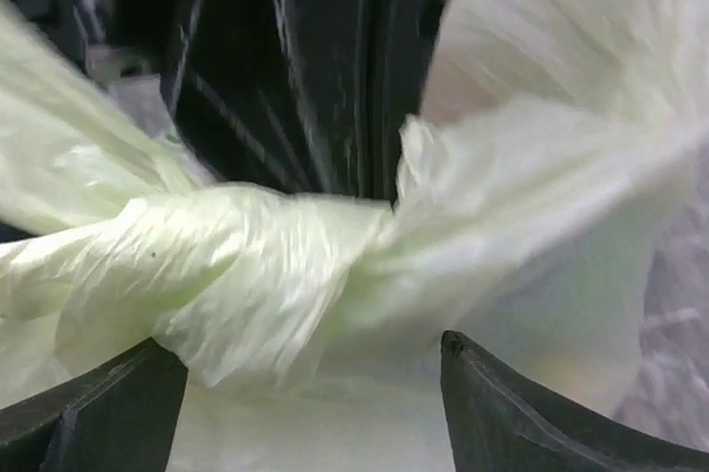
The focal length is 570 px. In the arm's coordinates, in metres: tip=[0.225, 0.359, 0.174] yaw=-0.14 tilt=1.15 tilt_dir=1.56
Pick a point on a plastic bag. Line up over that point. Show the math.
Plastic bag: pixel (295, 291)
Going straight down, the gripper lands at: (309, 343)
Error right in the picture ~ 0.009 m (measured parallel to the ground, though from here the point appears left of the landing spot)
Error up in the picture ~ 0.005 m
Picture right, in the arm's axes = (cos(yaw), sin(yaw)) = (cos(-0.14), sin(-0.14)) = (0.990, -0.140)
Picture up, in the arm's axes = (-sin(yaw), cos(yaw)) = (0.140, 0.990)
Move = error right * picture right + error up * picture up = 0.009 * (0.990, -0.140) + 0.005 * (0.140, 0.990) = (0.010, 0.004) m
Goal = tip + move = (0.225, 0.359) + (0.010, 0.004) = (0.235, 0.363) m
Length of the move = sqrt(0.010**2 + 0.004**2) = 0.011 m
Lined up before moving (within 0.02 m)? 0.011 < 0.02, so yes
